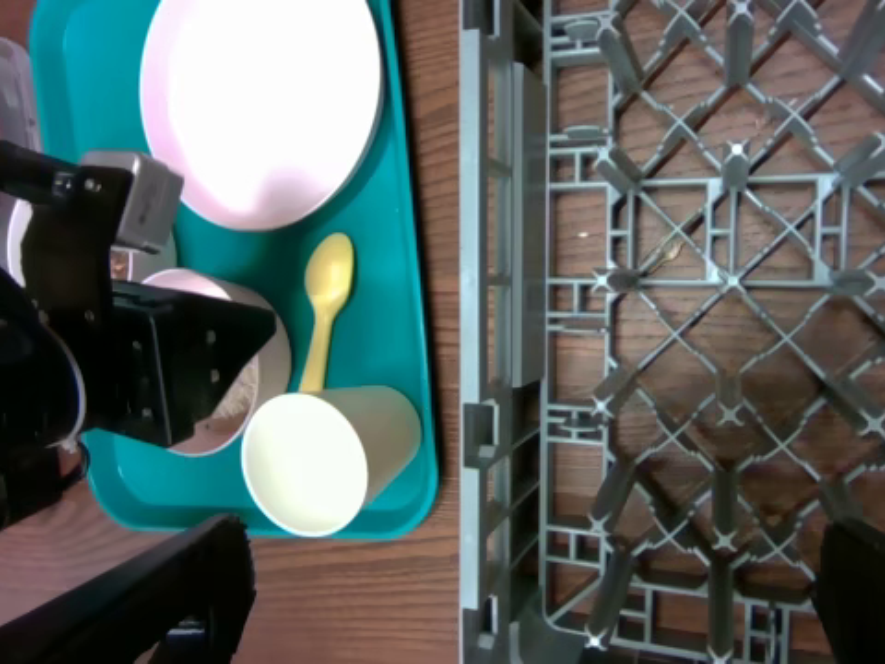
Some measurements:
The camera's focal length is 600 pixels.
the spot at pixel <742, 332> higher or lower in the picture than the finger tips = higher
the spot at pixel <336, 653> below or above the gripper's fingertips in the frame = below
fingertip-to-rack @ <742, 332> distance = 0.252 meters
